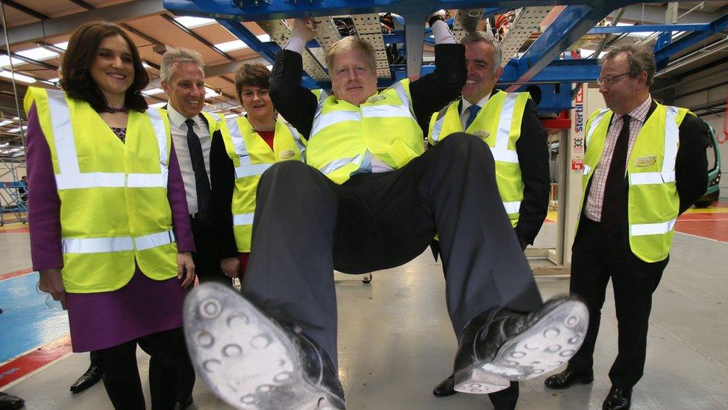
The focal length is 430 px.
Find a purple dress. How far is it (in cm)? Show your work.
Pixel: (125, 300)
Opposite edges: (29, 112), (150, 334)
Apparent span = √((150 − 29)² + (334 − 112)²) = 253 px
Real span ≈ 75.8 cm
Depth = focal length × real span ÷ apparent span = 430 × 75.8 ÷ 253 = 128.8 cm
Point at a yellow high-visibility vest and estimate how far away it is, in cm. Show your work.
Pixel: (108, 193)
Opposite edges: (83, 101), (130, 278)
Apparent span = √((130 − 83)² + (278 − 101)²) = 183 px
Real span ≈ 56.3 cm
Depth = focal length × real span ÷ apparent span = 430 × 56.3 ÷ 183 = 132.3 cm
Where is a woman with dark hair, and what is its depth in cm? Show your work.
Pixel: (111, 213)
Opposite edges: (81, 28), (141, 407)
Apparent span = √((141 − 81)² + (407 − 28)²) = 384 px
Real span ≈ 119.3 cm
Depth = focal length × real span ÷ apparent span = 430 × 119.3 ÷ 384 = 133.6 cm
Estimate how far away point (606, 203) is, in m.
1.760
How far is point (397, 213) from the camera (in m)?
1.223
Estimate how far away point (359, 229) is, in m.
1.258
